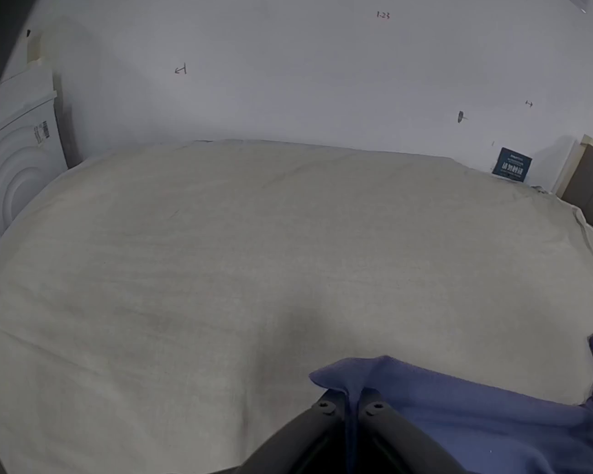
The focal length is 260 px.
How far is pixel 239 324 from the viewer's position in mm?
278

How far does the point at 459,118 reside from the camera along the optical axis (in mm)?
737

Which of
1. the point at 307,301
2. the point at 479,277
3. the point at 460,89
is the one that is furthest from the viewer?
the point at 460,89

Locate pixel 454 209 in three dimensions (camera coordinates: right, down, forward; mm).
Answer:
(346, -72, 501)

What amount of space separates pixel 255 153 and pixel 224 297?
1.638ft

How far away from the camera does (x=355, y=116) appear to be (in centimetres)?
80.4

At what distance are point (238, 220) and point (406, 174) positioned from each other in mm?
455

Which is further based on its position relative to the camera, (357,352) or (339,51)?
(339,51)

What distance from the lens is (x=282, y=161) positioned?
2.164ft

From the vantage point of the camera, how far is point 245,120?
0.856 m

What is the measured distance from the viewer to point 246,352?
0.251 m

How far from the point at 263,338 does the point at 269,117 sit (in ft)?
2.547

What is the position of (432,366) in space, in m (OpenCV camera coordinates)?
(0.144, 0.140, 0.228)

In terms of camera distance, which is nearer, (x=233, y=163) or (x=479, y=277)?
(x=479, y=277)

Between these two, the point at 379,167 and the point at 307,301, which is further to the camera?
the point at 379,167

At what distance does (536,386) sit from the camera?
7.20 inches

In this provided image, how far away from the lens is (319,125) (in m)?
0.839

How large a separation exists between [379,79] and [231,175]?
1.830 ft

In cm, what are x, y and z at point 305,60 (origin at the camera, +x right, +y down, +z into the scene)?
(-0.1, -56.4, 71.8)

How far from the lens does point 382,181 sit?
1.921 feet

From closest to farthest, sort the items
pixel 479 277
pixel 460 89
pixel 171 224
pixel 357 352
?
1. pixel 357 352
2. pixel 479 277
3. pixel 171 224
4. pixel 460 89

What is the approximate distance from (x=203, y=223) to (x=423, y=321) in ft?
1.214

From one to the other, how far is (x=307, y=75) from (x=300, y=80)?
0.083ft
